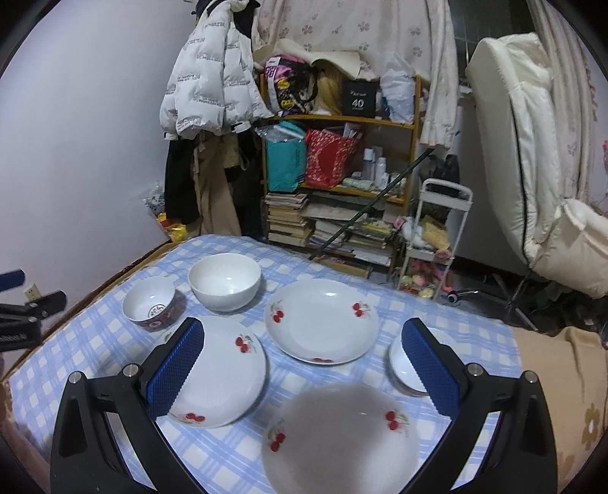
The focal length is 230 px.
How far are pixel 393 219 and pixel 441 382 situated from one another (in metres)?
1.073

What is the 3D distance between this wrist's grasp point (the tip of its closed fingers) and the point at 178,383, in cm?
7.8

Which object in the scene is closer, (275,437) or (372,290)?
(275,437)

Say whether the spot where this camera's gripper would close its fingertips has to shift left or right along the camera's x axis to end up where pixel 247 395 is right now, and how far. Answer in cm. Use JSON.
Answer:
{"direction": "left", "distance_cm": 7.7}

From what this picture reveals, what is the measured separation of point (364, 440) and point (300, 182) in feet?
3.345

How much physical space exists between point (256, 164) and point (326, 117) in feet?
1.568

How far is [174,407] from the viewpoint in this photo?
237mm

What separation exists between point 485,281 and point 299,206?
1.160 metres

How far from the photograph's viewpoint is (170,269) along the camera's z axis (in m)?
0.508

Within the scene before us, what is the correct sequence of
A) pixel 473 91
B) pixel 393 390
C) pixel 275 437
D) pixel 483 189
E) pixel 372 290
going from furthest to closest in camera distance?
1. pixel 483 189
2. pixel 473 91
3. pixel 372 290
4. pixel 393 390
5. pixel 275 437

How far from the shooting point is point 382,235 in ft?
3.433

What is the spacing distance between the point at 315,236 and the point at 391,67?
2.898ft

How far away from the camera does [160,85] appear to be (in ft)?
2.888

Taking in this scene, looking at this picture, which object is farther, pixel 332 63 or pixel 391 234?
pixel 391 234

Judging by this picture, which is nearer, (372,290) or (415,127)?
(372,290)

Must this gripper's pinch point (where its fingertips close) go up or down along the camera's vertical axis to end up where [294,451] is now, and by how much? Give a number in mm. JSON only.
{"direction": "down", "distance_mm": 207}

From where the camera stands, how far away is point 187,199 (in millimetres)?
1066

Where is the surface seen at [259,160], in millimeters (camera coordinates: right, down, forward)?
(-237, -501, 1195)

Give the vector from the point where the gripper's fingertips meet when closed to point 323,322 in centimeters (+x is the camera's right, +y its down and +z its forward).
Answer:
(3.4, 8.6, 26.6)

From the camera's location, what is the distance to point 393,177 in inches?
39.72

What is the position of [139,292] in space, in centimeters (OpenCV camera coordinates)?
(-32.3, 7.9, 37.5)

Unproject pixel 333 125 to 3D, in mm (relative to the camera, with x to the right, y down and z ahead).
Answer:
(135, -559, 924)

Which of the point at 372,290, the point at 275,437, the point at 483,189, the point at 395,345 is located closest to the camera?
the point at 275,437

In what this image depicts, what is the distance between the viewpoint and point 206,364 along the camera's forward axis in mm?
308

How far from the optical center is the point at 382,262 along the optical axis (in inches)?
42.70

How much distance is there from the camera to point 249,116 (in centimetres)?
86.4

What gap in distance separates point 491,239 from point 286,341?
4.310 ft
